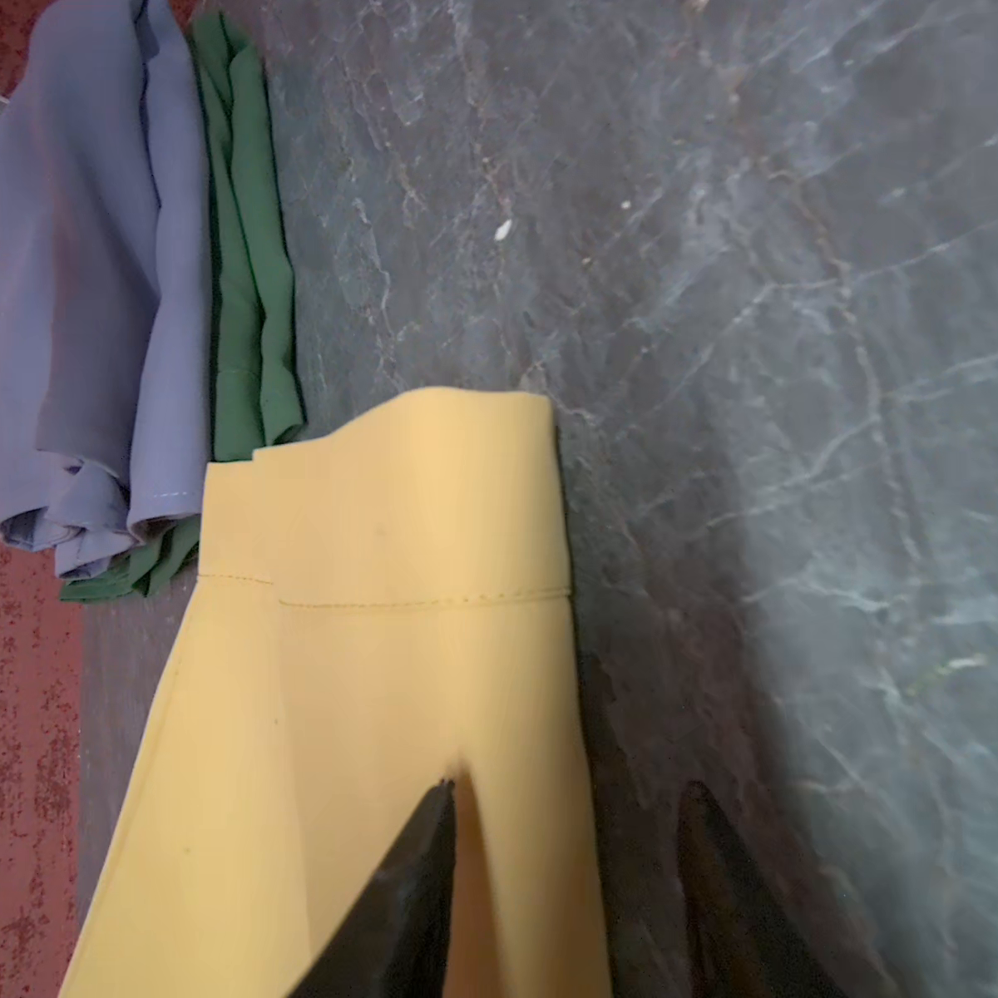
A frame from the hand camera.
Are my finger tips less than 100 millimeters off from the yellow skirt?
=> yes
